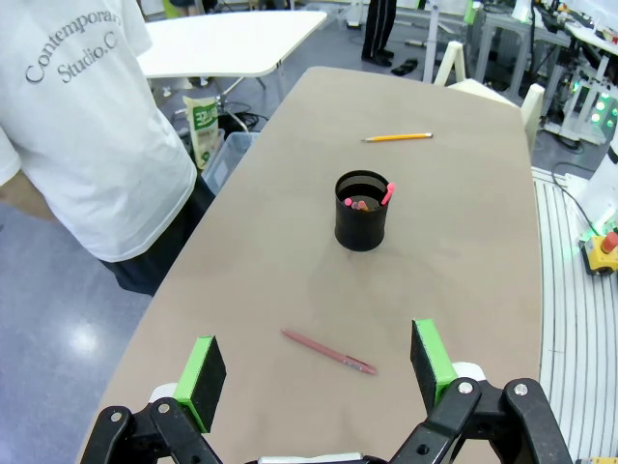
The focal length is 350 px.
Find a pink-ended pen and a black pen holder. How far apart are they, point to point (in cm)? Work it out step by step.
Pink-ended pen: at (296, 337), depth ~ 47.7 cm
Black pen holder: at (359, 229), depth ~ 51.3 cm
Difference in the image plane ~ 17.7 cm
Depth difference = 51.3 - 47.7 = 3.6 cm
Straight-line distance = sqrt(difference in the image plane**2 + depth difference**2) = sqrt(17.7**2 + 3.6**2) = 18.1 cm
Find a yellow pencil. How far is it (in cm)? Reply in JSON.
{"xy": [404, 135], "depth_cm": 71.2}
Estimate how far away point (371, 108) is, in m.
0.78
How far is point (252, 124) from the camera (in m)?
2.31
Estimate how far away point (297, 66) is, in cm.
280.2
